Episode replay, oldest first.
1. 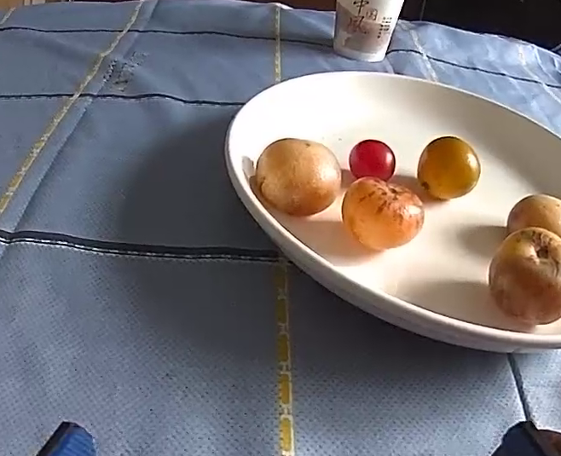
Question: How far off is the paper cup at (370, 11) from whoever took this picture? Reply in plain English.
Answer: The depth of the paper cup at (370, 11) is 45.9 cm.

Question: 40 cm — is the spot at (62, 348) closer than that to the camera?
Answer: Yes.

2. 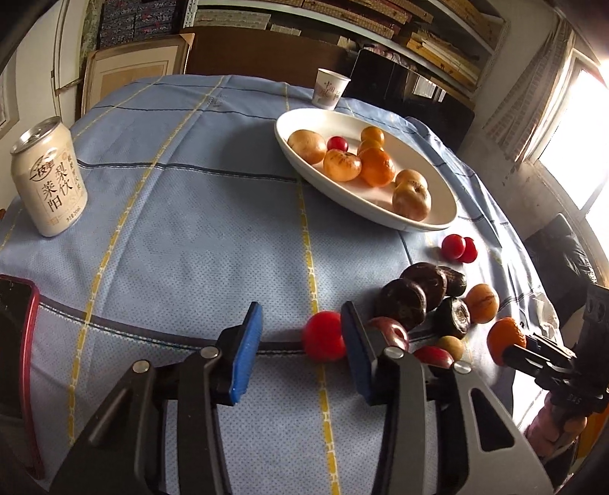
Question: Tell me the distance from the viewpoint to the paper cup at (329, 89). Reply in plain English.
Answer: Seen from the camera, the paper cup at (329, 89) lies at a depth of 39.2 cm.

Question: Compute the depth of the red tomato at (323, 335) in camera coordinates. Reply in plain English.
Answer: The depth at the red tomato at (323, 335) is 12.1 cm.

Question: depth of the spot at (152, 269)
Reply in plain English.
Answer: Along the camera's viewing axis, the spot at (152, 269) is 13.8 cm out.

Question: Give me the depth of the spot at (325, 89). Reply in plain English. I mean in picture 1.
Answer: The spot at (325, 89) lies at roughly 35.3 cm from the camera.

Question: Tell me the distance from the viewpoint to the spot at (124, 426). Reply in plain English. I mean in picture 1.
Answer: The depth of the spot at (124, 426) is 17.9 cm.

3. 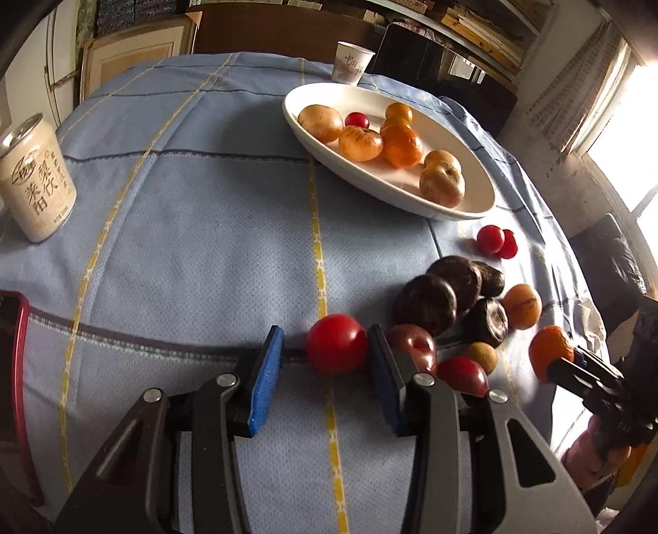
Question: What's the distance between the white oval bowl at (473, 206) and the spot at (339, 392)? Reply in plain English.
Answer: The distance from the white oval bowl at (473, 206) to the spot at (339, 392) is 22.6 cm.

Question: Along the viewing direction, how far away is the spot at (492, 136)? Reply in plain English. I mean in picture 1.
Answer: As far as I can tell, the spot at (492, 136) is 36.5 cm from the camera.

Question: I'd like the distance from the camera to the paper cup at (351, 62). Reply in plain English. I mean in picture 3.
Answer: Along the camera's viewing axis, the paper cup at (351, 62) is 33.7 cm out.

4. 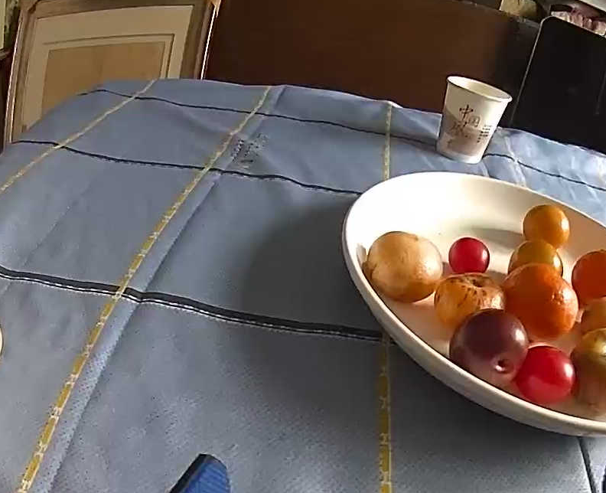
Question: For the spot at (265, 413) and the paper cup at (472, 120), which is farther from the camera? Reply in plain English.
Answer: In this photo, of the spot at (265, 413) and the paper cup at (472, 120), the more distant one is the paper cup at (472, 120).

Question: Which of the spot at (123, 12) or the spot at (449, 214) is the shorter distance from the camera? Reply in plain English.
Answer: The nearer to the camera, of the spot at (123, 12) and the spot at (449, 214), is the spot at (449, 214).

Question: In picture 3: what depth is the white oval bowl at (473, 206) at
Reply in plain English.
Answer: From where the picture was taken, the white oval bowl at (473, 206) is about 22.8 cm away.

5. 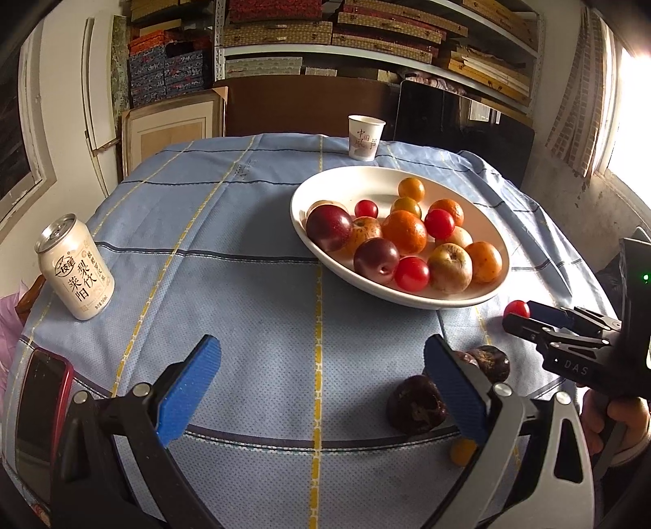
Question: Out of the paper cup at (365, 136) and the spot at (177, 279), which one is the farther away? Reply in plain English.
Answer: Out of the paper cup at (365, 136) and the spot at (177, 279), the one further from the camera is the paper cup at (365, 136).

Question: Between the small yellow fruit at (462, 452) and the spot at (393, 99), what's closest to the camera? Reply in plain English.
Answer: The small yellow fruit at (462, 452) and the spot at (393, 99) differ in depth, and the closer of them is the small yellow fruit at (462, 452).

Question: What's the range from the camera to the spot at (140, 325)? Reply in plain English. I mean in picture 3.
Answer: The distance from the camera to the spot at (140, 325) is 11.0 cm.

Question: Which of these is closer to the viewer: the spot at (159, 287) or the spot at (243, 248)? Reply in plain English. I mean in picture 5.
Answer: When the spot at (159, 287) and the spot at (243, 248) are compared by distance to the camera, the closer is the spot at (159, 287).

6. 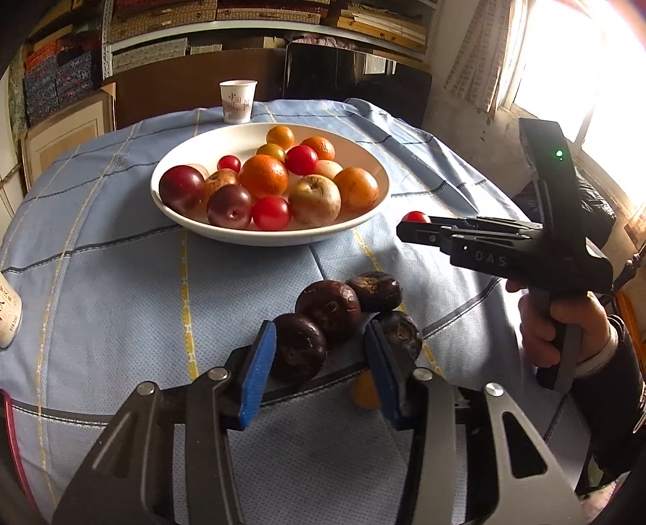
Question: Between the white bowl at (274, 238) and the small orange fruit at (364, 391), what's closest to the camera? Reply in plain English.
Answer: For the white bowl at (274, 238) versus the small orange fruit at (364, 391), closer to the camera is the small orange fruit.

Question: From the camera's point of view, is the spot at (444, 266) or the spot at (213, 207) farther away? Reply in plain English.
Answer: Depth comparison of the spot at (213, 207) and the spot at (444, 266): the farther is the spot at (444, 266).

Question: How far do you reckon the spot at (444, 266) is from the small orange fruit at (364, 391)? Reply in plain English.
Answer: The small orange fruit at (364, 391) lies at a distance from the spot at (444, 266) of about 15.9 cm.

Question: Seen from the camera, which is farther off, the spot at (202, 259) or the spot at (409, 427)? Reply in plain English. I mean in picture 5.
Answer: Of the pair the spot at (202, 259) and the spot at (409, 427), the one farther out is the spot at (202, 259).

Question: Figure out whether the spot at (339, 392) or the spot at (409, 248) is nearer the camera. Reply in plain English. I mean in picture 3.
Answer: The spot at (409, 248) and the spot at (339, 392) differ in depth, and the closer of them is the spot at (339, 392).

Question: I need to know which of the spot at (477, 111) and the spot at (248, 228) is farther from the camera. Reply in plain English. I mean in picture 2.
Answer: Between the spot at (477, 111) and the spot at (248, 228), the object deeper in the scene is the spot at (477, 111).

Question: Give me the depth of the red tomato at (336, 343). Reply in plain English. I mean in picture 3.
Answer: Relative to the camera, the red tomato at (336, 343) sits at a depth of 11.0 cm.

